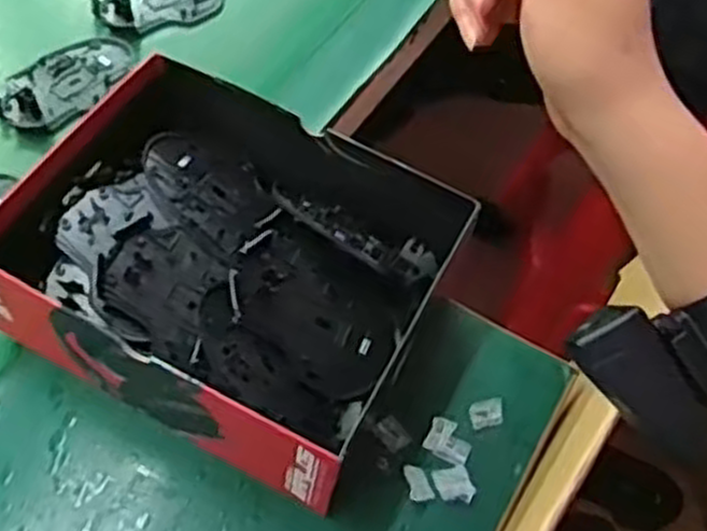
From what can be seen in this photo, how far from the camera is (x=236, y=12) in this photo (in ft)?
2.354

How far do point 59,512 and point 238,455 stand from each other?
0.104 m

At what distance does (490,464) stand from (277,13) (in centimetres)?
42.8

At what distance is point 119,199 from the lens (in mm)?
524

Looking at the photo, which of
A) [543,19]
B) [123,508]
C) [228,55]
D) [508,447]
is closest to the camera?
[543,19]

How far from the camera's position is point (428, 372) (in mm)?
533

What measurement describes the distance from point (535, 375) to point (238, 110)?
0.260m

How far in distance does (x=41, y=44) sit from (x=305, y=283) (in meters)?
0.332

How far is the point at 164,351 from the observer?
0.496 metres

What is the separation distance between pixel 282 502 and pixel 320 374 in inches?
3.05

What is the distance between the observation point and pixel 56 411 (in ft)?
1.618

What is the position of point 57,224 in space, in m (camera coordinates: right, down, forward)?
(-0.184, -0.025, 0.511)

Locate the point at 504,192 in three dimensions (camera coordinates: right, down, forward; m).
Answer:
(0.257, -0.125, 1.427)

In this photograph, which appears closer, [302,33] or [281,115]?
[281,115]

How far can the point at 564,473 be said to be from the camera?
18.03 inches

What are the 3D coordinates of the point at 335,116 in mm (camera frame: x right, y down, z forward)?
(-14, -116, 651)

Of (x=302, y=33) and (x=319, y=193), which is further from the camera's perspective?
(x=302, y=33)

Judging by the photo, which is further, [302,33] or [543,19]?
[302,33]

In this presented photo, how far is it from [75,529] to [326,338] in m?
0.177

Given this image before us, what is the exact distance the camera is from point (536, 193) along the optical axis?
4.580ft

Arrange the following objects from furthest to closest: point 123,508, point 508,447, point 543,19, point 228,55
1. point 228,55
2. point 508,447
3. point 123,508
4. point 543,19

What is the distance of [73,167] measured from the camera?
510 millimetres

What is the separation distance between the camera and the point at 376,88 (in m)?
0.735
